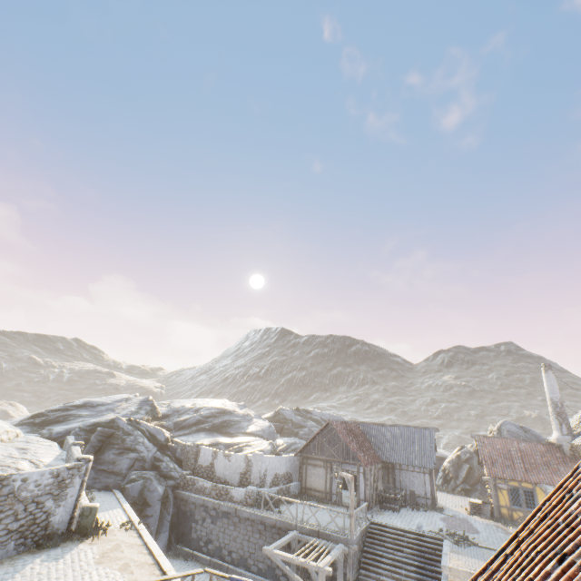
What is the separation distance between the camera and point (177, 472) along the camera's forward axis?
23.6 meters

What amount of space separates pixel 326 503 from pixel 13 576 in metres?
18.5

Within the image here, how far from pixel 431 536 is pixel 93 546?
18.3 metres

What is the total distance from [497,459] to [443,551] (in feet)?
39.5

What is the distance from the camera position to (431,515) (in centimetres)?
2200

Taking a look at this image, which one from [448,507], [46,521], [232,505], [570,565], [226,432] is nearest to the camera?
[570,565]

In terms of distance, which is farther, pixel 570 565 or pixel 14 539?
pixel 14 539

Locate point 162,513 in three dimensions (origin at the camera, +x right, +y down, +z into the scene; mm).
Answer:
(-9124, 15943, 20781)

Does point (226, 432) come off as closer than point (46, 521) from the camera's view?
No

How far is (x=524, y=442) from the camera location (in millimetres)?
24516

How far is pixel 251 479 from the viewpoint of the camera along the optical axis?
21.2 meters

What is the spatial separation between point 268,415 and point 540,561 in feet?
147

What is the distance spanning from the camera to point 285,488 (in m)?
22.6

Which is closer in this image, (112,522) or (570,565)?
(570,565)

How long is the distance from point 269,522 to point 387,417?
2715 inches

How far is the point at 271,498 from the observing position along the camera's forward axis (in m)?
21.3

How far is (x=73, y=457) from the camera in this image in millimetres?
16750

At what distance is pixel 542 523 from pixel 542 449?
25.4 metres

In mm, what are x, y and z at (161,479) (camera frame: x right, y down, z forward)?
(-9957, 14569, 22359)

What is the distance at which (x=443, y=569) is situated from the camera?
14016mm

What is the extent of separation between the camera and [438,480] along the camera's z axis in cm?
3319

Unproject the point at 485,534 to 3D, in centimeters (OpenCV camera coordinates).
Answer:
(1267, 1586, 1891)

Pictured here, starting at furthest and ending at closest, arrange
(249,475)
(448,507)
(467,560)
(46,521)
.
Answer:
1. (448,507)
2. (249,475)
3. (467,560)
4. (46,521)
